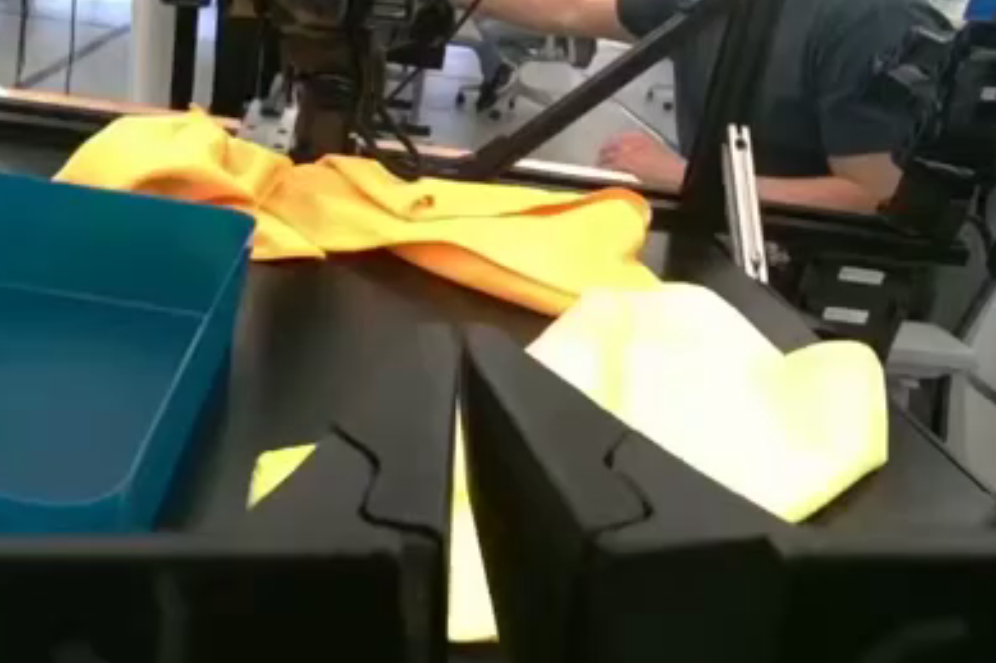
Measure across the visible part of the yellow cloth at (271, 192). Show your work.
Physical size ≈ 42.0 cm
Opposite edges: (72, 156), (638, 261)
Size in the image = √((638 - 72)² + (261 - 156)²) = 576 px
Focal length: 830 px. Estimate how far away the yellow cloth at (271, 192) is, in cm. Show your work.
Distance from the camera = focal length × physical size / size in the image = 830 × 42.0 / 576 = 60.5 cm
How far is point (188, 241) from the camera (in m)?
0.481
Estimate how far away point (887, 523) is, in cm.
40.4
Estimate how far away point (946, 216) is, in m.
0.806
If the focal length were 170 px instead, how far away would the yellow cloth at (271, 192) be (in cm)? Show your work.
Distance from the camera = focal length × physical size / size in the image = 170 × 42.0 / 576 = 12.4 cm
